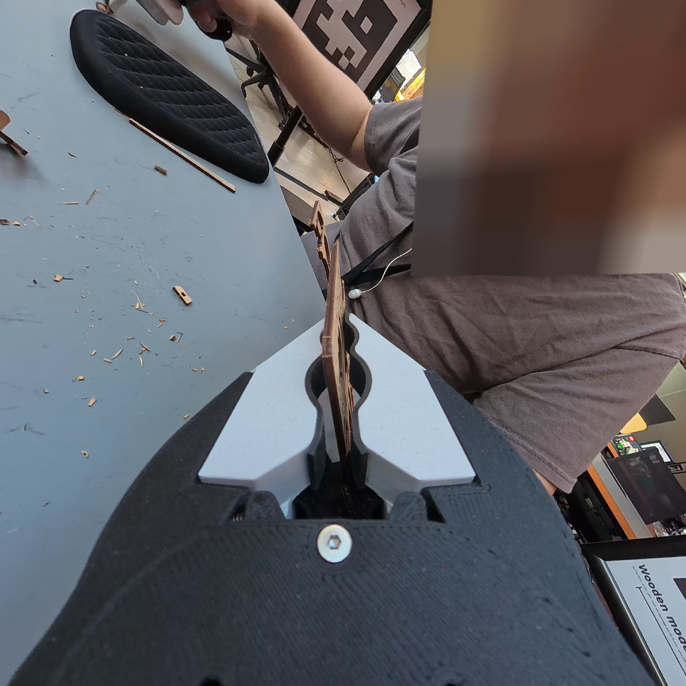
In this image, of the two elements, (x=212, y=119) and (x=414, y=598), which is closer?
(x=414, y=598)

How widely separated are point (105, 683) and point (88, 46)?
15.10 inches

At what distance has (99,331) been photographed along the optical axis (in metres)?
0.158

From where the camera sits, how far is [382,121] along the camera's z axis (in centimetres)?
42.4

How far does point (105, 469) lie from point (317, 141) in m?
3.843

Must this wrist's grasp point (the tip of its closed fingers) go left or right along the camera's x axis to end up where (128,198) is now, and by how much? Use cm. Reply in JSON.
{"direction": "left", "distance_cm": 15.7}

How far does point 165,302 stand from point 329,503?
0.572ft

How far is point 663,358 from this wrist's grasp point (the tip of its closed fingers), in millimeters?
327

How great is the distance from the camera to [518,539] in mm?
54

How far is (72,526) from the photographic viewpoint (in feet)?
0.388

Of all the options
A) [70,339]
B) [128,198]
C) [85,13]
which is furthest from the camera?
[85,13]

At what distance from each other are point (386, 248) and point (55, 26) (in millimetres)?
355

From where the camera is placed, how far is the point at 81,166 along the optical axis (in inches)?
7.71

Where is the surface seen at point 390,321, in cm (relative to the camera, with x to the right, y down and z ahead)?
(6.3, -2.9, 38.5)

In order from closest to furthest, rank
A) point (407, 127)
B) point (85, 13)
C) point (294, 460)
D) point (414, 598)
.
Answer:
point (414, 598)
point (294, 460)
point (85, 13)
point (407, 127)

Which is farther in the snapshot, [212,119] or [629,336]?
[212,119]

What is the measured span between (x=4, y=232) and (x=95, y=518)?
0.495ft

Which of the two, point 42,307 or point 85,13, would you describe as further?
point 85,13

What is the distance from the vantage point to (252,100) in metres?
2.309

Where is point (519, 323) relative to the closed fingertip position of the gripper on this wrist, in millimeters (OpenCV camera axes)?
(189, -6, 154)

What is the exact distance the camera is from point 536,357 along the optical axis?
30.4 centimetres

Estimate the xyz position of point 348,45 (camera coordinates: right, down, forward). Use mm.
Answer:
(13, -662, 640)

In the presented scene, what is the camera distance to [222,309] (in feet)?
0.740

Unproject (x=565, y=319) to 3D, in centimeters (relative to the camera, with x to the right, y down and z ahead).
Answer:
(22.4, -2.4, 29.0)

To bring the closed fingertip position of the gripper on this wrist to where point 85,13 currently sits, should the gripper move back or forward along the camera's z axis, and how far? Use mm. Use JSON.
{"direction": "forward", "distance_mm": 95}

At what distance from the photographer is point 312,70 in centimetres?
40.3

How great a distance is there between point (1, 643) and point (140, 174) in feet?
0.899
